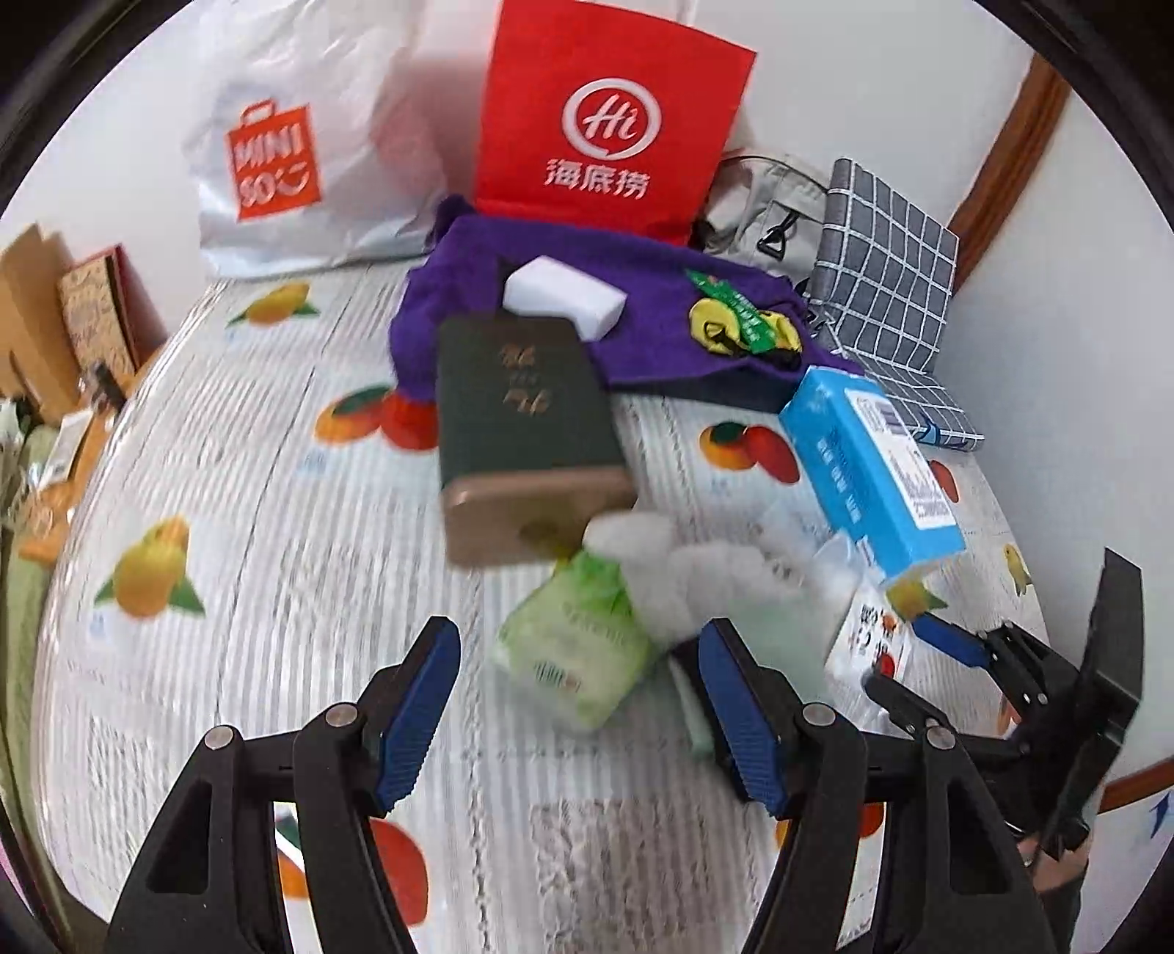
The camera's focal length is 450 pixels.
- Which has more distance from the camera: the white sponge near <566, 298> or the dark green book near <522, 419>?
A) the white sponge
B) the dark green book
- A) the white sponge
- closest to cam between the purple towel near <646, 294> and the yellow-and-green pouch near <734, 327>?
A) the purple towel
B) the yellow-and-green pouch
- B) the yellow-and-green pouch
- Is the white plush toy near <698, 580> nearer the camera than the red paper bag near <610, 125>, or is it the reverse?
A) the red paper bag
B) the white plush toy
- B) the white plush toy
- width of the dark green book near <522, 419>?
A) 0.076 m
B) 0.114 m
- A) 0.076 m
